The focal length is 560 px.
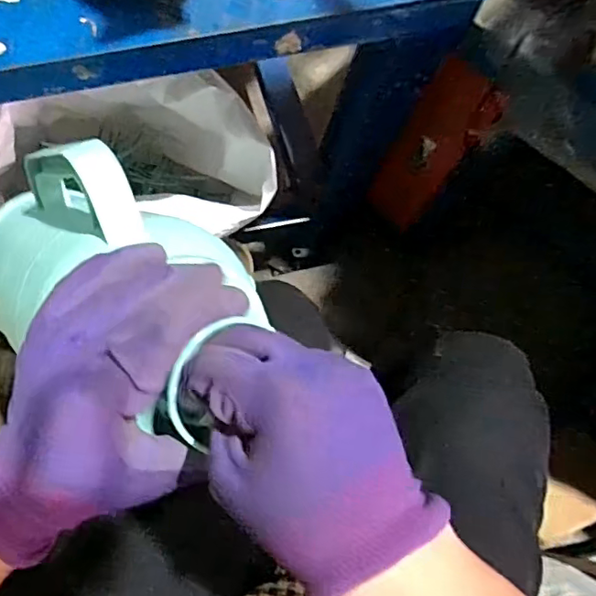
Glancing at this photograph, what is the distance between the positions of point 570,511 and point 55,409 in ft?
3.173

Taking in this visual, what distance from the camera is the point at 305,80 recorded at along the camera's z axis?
1304mm

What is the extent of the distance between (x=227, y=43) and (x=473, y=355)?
338mm

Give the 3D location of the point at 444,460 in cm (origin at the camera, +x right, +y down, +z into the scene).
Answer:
(11.6, 13.7, 51.0)

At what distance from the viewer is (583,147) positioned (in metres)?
0.654

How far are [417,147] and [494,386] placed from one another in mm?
545

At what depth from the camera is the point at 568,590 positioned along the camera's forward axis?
674mm

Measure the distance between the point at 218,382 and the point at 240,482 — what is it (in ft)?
0.133

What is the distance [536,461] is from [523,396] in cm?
4.9

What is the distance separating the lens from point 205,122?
720 millimetres

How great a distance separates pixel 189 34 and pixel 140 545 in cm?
41.2

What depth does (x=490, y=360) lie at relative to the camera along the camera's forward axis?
0.492 meters

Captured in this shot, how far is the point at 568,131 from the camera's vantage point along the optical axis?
0.654m

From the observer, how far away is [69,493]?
249mm

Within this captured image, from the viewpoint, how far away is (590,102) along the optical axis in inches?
24.55

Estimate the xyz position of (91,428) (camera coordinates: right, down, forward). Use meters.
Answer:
(-0.089, 0.055, 0.229)

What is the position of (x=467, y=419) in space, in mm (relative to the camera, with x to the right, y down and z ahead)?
(132, 99, 500)

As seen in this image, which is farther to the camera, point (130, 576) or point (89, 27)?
point (89, 27)

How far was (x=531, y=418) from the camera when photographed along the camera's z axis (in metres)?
0.474
